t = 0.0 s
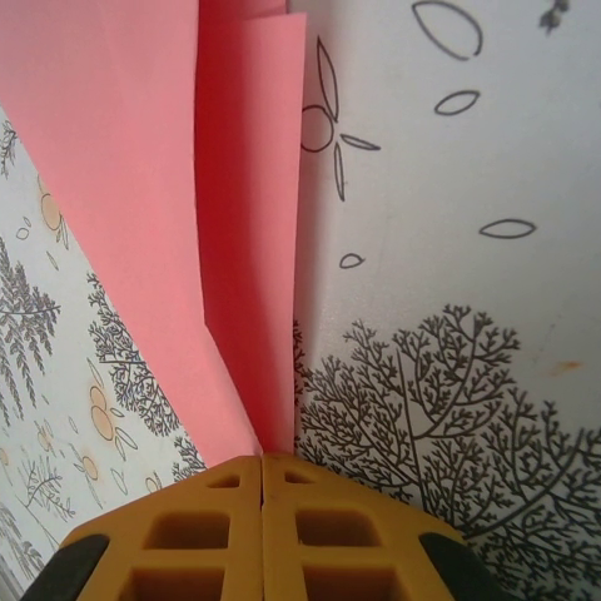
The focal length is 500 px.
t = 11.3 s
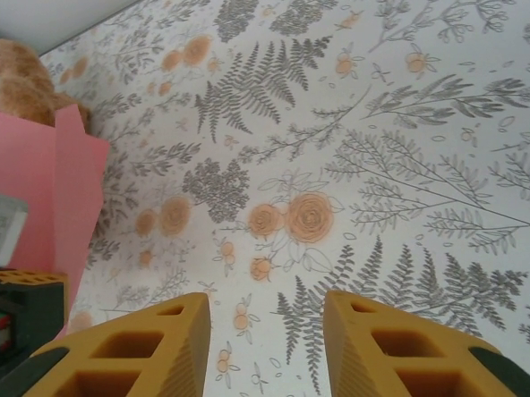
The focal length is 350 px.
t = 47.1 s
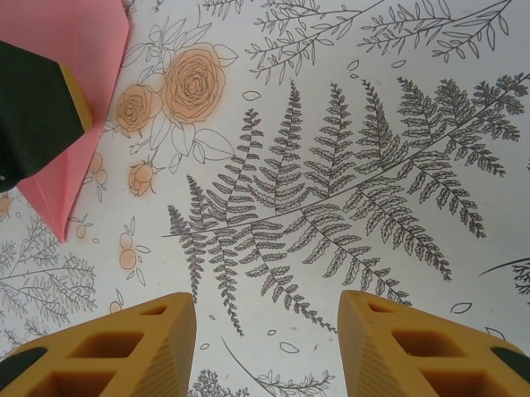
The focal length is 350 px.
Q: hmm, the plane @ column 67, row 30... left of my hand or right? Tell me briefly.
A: Left for the plane @ column 67, row 30.
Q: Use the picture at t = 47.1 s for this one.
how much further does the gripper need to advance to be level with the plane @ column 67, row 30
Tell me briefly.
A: 17.2 cm more.
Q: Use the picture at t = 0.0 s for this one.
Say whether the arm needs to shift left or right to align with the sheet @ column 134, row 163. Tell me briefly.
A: Left!
